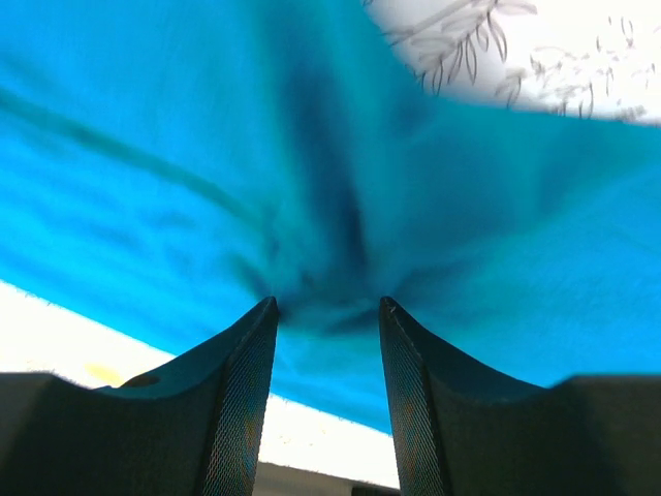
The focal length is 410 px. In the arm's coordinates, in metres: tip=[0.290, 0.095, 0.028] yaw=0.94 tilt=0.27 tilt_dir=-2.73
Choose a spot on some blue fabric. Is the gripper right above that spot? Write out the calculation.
Blue fabric: at (208, 157)
Going straight down, the gripper lands at: (333, 284)
Gap right in the image ≈ -0.045 m
Gap up in the image ≈ 0.045 m
Image right, in the arm's axes = (cos(yaw), sin(yaw)) = (cos(0.94), sin(0.94)) = (0.590, 0.808)
Image up, in the arm's axes = (-sin(yaw), cos(yaw)) = (-0.808, 0.590)
Move = gap right × image right + gap up × image up = -0.045 × (0.590, 0.808) + 0.045 × (-0.808, 0.590) = (-0.063, -0.010) m
New position = tip + move = (0.290, 0.095) + (-0.063, -0.010) = (0.227, 0.085) m
Length of the move = √((-0.063)² + (-0.010)²) = 0.064 m
Lined up (within 0.02 m)? 0.064 ≥ 0.02, so no
